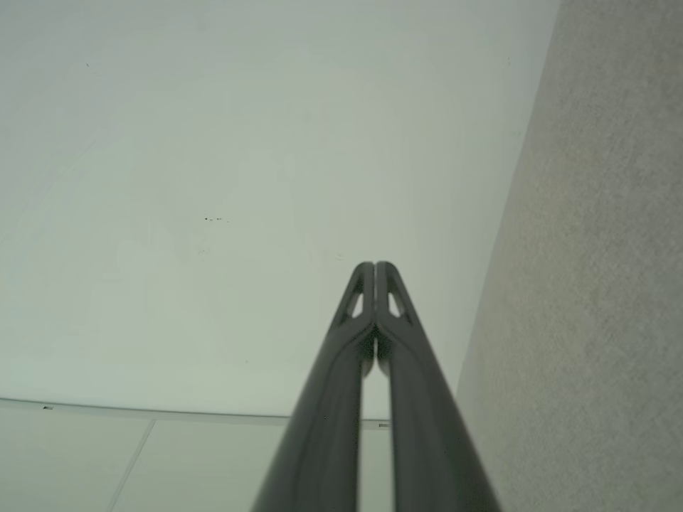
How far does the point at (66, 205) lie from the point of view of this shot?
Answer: 71.9 centimeters.
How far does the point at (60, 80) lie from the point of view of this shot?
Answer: 58.4 centimeters.
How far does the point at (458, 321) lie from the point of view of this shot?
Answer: 82.0 centimeters.
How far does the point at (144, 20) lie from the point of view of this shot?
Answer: 51.7 centimeters.
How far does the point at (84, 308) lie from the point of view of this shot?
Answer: 86.0 centimeters.
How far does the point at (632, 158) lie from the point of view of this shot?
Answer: 17.1 centimeters.
